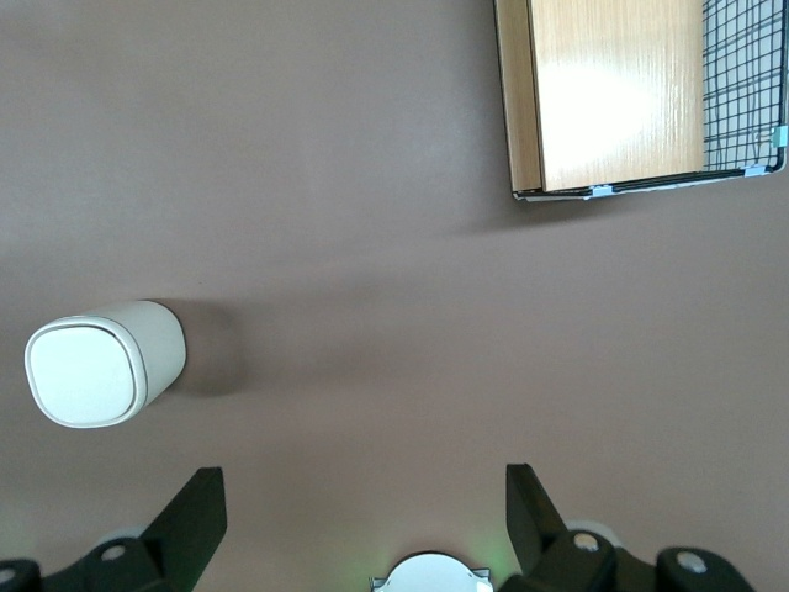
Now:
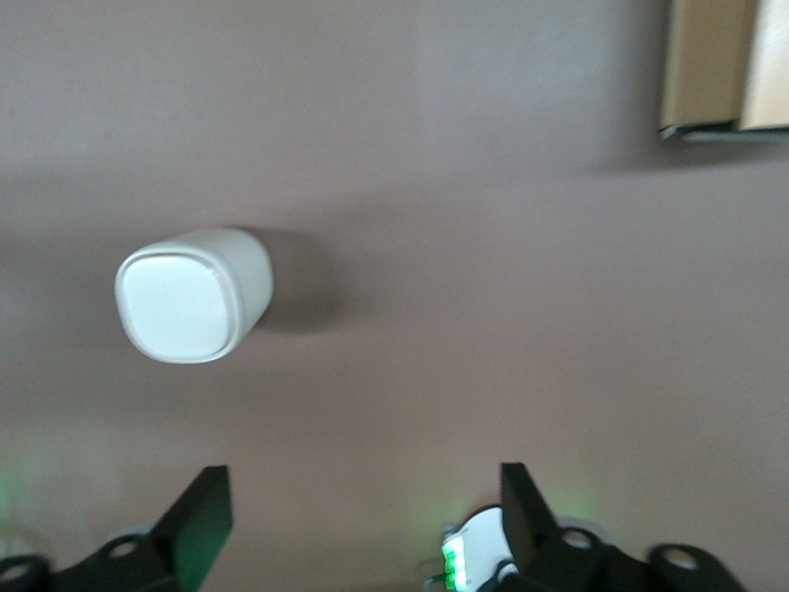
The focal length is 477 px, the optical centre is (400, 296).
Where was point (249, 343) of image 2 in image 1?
[163, 407]
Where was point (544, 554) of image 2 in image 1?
on the gripper
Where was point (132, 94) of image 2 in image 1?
[51, 187]
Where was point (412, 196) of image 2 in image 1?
[307, 263]
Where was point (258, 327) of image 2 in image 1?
[170, 391]
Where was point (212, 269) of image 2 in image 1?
[116, 337]
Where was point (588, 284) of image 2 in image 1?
[473, 331]
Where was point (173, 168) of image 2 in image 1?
[90, 249]
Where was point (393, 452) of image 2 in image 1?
[313, 507]
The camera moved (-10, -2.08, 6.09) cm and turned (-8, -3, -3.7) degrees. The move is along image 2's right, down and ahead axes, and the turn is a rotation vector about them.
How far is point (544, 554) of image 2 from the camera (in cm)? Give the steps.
Same point in image 1: it moves with the camera, so can't triangulate
Depth by eye: about 9.2 cm
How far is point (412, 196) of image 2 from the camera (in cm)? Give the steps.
Same point in image 1: (307, 263)
Lens distortion: small
Without the rotation = (307, 263) rotated by (8, 3, 3.7) degrees = (336, 190)
Shift in x = 336 - 412 = -76 px
Pixels from centre = 336 - 400 = -64 px
Depth = (focal length * move right - pixels from centre * move ahead) / shift = (477 * (-10) - (-64) * 6.09) / (-76) = (-4770 - (-389.76)) / (-76) = -4380.24 / (-76) = 57.6 cm
